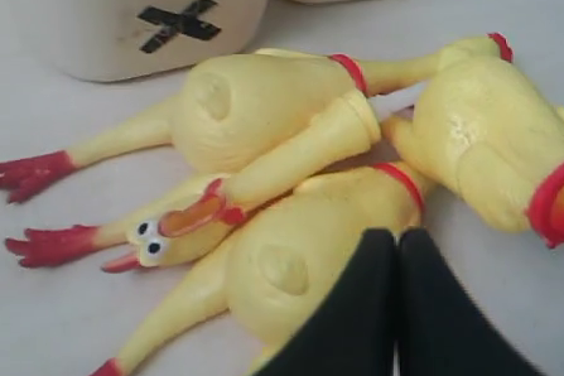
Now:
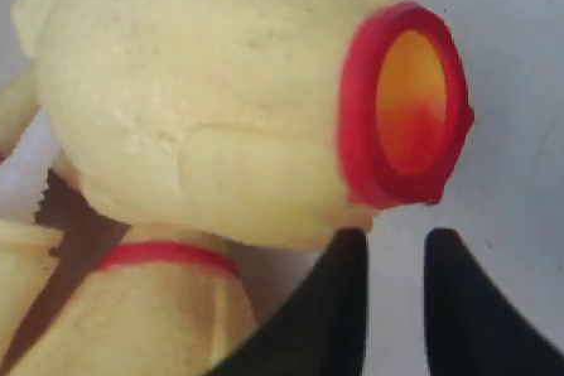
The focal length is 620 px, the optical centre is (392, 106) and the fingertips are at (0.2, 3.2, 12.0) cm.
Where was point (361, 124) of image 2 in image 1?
[551, 190]
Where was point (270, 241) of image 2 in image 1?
[475, 204]
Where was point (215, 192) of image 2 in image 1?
[472, 170]
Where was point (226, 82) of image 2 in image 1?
[508, 135]
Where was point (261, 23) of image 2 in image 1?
[541, 126]
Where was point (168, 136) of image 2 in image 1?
[469, 138]
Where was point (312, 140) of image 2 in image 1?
[529, 179]
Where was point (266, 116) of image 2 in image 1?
[516, 158]
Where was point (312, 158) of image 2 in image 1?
[523, 187]
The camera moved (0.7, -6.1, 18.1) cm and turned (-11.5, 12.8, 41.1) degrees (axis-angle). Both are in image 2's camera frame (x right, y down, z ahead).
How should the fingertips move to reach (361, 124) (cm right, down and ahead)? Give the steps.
Match in image 1: (551, 190)
Lens distortion: small
Corrected for the turn = (551, 190) rotated by (11.5, -12.8, -41.1) degrees = (393, -1)
Shift in y = -1 - 124 = -125 px
Pixels from centre = -1 - 106 = -107 px
Depth = (focal length × move down - pixels from centre × move ahead) / shift = (620 × (-6.1) - (-107) × 18.1) / (-125) = (-3782 - (-1936.7)) / (-125) = -1845.3 / (-125) = 14.8 cm
Right of the camera = (x - centre x) × depth / focal length = (361 - 392) × 14.8 / 620 = -0.7 cm
Down from the camera = (y - centre y) × depth / focal length = (124 - 106) × 14.8 / 620 = 0.4 cm
Offset = (right, down, depth) - fingertips = (-0.7, 0.4, 14.8) - (0.2, 3.2, 12.0) = (-0.9, -2.8, 2.8) cm
If I closed now, would that point be between the fingertips? no
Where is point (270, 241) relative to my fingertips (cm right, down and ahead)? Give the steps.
Match in image 1: (475, 204)
Lens distortion: small
Corrected for the turn = (475, 204) rotated by (11.5, -12.8, -41.1) degrees = (347, 58)
Shift in y = 58 - 241 = -183 px
Pixels from centre = 58 - 106 = -48 px
Depth = (focal length × move down - pixels from centre × move ahead) / shift = (620 × (-6.1) - (-48) × 18.1) / (-183) = (-3782 - (-868.8)) / (-183) = -2913.2 / (-183) = 15.9 cm
Right of the camera = (x - centre x) × depth / focal length = (270 - 392) × 15.9 / 620 = -3.1 cm
Down from the camera = (y - centre y) × depth / focal length = (241 - 106) × 15.9 / 620 = 3.5 cm
Offset = (right, down, depth) - fingertips = (-3.1, 3.5, 15.9) - (0.2, 3.2, 12.0) = (-3.3, 0.3, 3.9) cm
If I closed now, would that point be between the fingertips? no
